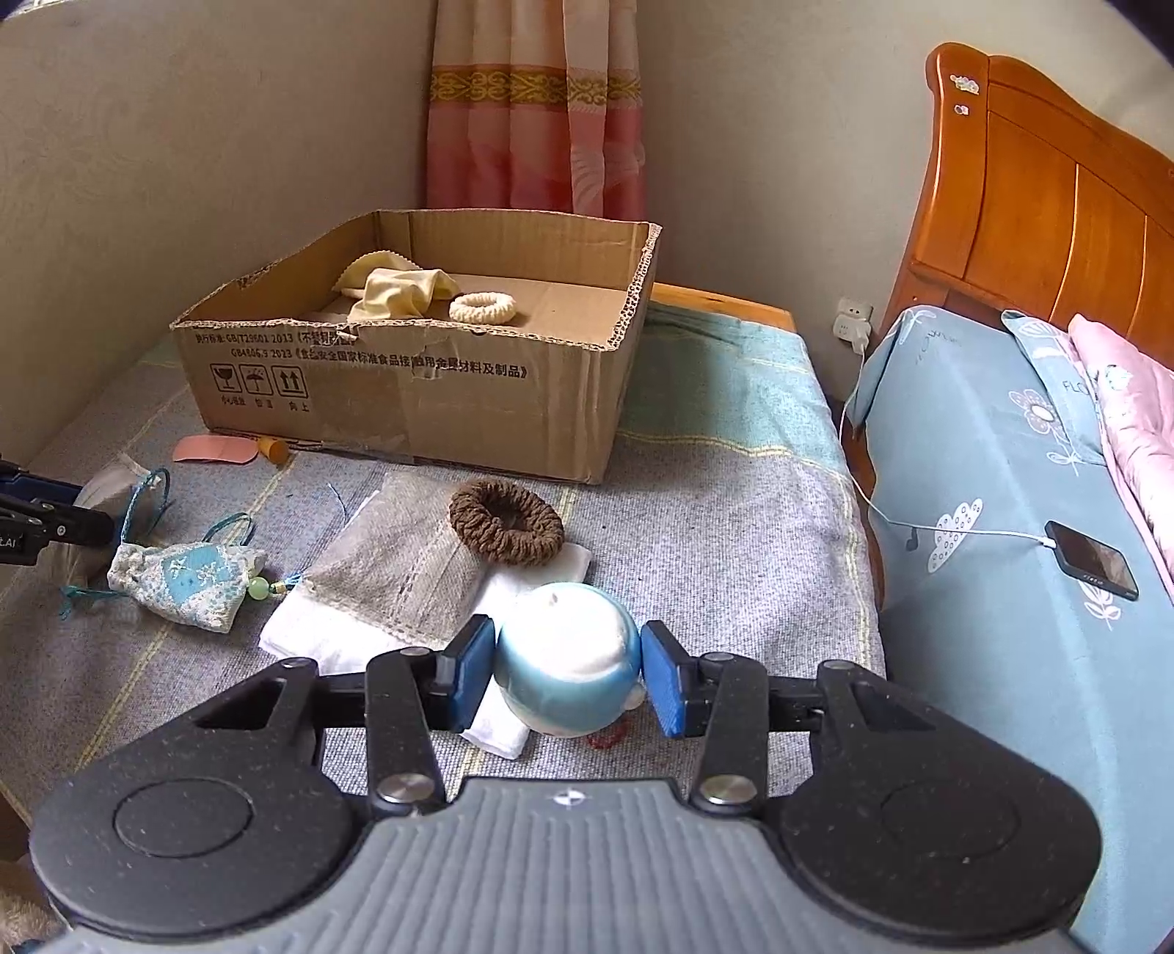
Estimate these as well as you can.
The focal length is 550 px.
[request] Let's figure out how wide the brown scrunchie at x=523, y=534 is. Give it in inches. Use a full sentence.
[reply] To grasp the brown scrunchie at x=523, y=534, the gripper must open about 2.0 in.
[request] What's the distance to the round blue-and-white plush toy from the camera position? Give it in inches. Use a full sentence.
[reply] Along the camera's viewing axis, the round blue-and-white plush toy is 5.1 in out.
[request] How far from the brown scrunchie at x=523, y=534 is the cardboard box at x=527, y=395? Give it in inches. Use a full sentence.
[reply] In the real scene, the cardboard box at x=527, y=395 and the brown scrunchie at x=523, y=534 are separated by 2.4 in, point to point.
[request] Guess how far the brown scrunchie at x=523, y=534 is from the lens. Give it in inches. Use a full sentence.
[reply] In camera coordinates, the brown scrunchie at x=523, y=534 has a depth of 8.6 in.
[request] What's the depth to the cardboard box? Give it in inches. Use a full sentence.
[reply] The picture puts the cardboard box at a depth of 9.2 in.
